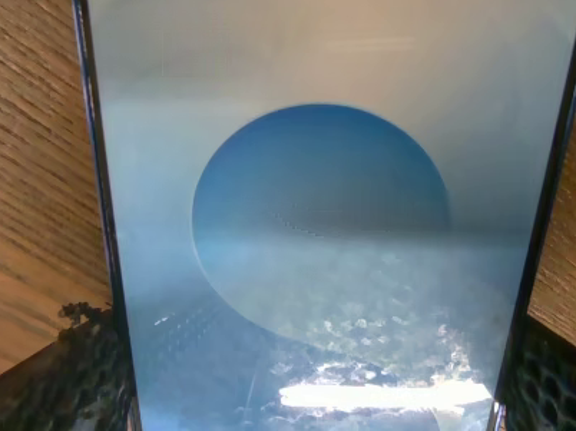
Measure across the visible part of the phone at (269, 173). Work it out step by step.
Physical size ≈ 8.0 cm
Opposite edges: (98, 173), (558, 173)
Apparent size = 558 − 98 = 460 px
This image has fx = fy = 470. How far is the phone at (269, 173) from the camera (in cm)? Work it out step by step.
Depth = focal length × physical size / apparent size = 470 × 8.0 / 460 = 8.2 cm
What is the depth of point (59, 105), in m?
0.081
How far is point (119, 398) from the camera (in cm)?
9.5
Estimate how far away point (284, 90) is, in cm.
7.6
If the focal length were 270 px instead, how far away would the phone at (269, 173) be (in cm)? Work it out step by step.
Depth = focal length × physical size / apparent size = 270 × 8.0 / 460 = 4.7 cm
